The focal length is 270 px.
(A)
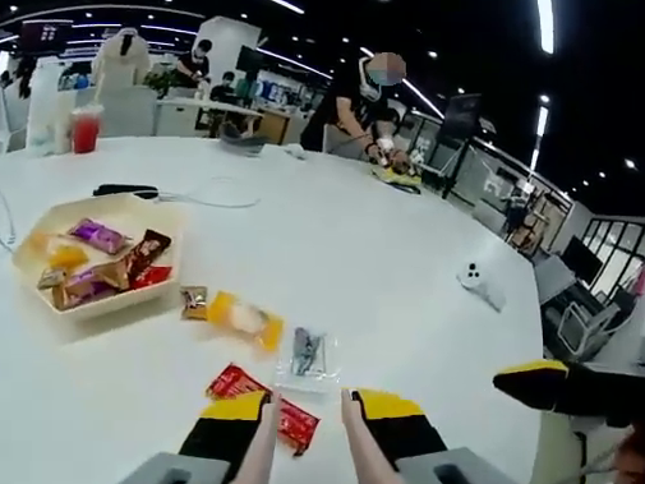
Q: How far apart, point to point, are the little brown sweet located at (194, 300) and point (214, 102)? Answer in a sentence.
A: The estimated distance from point (214, 102) to the little brown sweet located at (194, 300) is 3466 mm.
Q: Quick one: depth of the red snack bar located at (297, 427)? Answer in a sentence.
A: Relative to the camera, the red snack bar located at (297, 427) sits at a depth of 155 mm.
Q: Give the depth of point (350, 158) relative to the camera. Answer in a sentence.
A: In camera coordinates, point (350, 158) has a depth of 1522 mm.
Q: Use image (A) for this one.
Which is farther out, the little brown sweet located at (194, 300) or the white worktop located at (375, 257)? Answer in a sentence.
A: Of the little brown sweet located at (194, 300) and the white worktop located at (375, 257), the camera is farther from the white worktop.
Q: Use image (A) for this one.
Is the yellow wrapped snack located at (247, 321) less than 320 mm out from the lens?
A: Yes
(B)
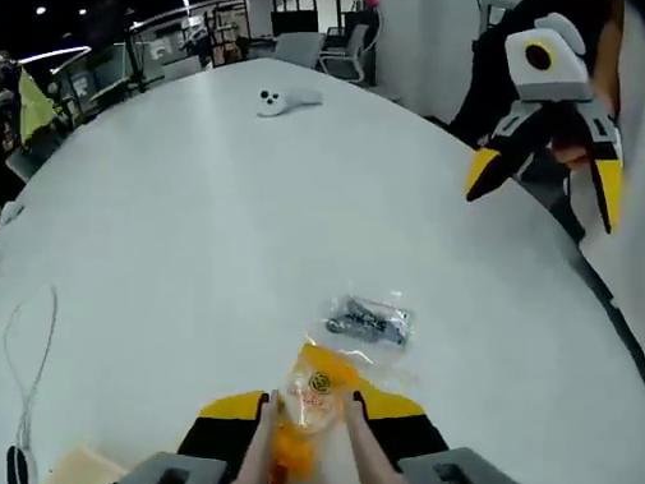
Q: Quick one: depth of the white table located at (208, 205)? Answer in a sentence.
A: The white table located at (208, 205) appears at a camera distance of 272 mm.
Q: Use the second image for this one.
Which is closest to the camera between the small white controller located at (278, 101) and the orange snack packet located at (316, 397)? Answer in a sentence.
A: Looking at the small white controller located at (278, 101) and the orange snack packet located at (316, 397), the camera sits closer to the orange snack packet.
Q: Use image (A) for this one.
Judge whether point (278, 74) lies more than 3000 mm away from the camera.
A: Yes
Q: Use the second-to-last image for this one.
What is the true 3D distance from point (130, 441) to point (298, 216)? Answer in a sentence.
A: A string stretched from point (130, 441) to point (298, 216) would measure 447 mm.
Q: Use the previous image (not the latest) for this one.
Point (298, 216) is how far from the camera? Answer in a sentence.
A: The z-distance from the camera to point (298, 216) is 508 mm.
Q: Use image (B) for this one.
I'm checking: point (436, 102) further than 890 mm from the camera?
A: Yes
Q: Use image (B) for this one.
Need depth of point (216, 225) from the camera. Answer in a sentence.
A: Point (216, 225) sits 250 mm from the camera.
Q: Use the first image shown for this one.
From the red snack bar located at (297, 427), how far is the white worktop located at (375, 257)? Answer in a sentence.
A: As the crow flies, the red snack bar located at (297, 427) to the white worktop located at (375, 257) is 350 mm.
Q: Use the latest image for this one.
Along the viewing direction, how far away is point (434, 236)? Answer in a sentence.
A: Point (434, 236) appears at a camera distance of 231 mm.
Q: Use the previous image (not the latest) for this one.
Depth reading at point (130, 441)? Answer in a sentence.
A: Point (130, 441) has a depth from the camera of 104 mm.
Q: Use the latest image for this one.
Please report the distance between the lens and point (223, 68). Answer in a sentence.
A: In camera coordinates, point (223, 68) has a depth of 1121 mm.
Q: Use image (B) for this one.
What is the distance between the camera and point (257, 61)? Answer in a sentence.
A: The z-distance from the camera to point (257, 61) is 1187 mm.
